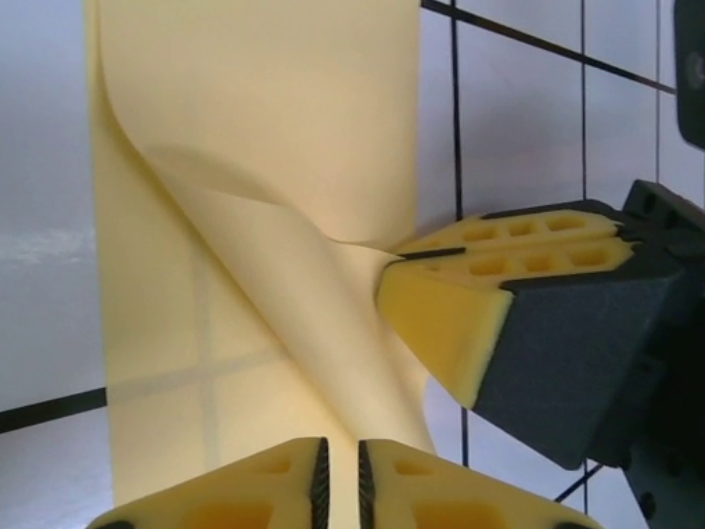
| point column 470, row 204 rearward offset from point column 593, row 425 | 2 inches. |
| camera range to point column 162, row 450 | 5 inches. |
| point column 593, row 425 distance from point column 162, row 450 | 4 inches. |
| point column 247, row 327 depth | 5 inches. |
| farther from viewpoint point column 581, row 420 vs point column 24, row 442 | Point column 581, row 420. |
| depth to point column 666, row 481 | 5 inches. |
